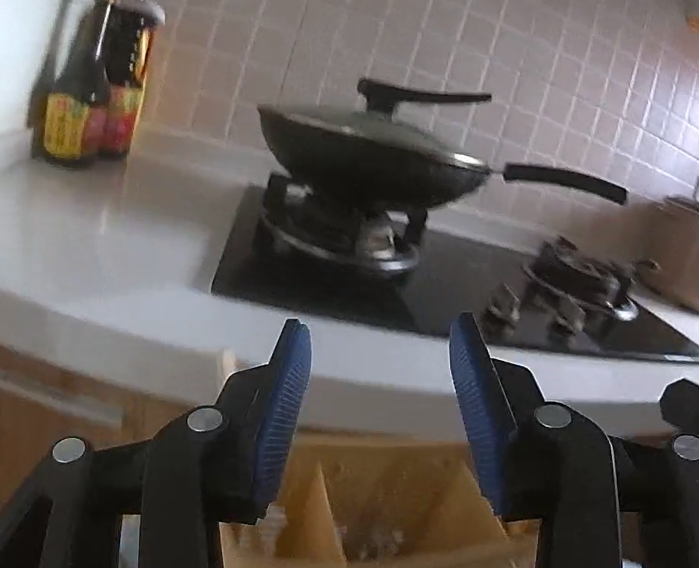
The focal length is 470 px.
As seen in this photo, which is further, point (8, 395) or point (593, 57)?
point (593, 57)

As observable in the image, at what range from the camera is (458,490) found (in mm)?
246

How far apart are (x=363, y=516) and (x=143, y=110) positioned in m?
0.79

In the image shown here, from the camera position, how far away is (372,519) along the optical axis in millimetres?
249

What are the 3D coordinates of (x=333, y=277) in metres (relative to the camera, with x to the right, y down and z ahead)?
(-0.017, -0.007, 0.497)

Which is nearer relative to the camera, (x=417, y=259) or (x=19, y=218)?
(x=19, y=218)

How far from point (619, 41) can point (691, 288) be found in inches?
22.93

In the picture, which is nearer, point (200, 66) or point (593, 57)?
point (200, 66)

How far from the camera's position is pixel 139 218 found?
1.572ft

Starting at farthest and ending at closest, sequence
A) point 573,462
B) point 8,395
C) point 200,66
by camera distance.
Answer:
point 200,66
point 8,395
point 573,462

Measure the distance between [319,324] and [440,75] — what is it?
2.038ft

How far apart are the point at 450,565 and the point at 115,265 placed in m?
0.35

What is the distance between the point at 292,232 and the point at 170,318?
0.25 metres

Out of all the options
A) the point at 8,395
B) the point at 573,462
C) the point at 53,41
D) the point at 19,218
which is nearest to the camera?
the point at 573,462

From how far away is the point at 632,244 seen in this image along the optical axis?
101.7cm

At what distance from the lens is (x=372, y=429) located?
1.150ft

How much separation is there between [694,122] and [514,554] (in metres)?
1.21

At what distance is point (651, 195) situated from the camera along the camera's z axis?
0.97 meters

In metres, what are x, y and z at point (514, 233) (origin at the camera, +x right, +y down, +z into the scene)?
(0.353, -0.103, 0.945)

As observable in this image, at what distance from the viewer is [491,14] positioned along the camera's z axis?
0.76m

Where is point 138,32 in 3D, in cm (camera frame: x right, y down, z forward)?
(-33.6, -37.3, 58.7)

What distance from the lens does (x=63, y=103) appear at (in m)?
0.50

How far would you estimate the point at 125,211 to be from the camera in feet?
1.60
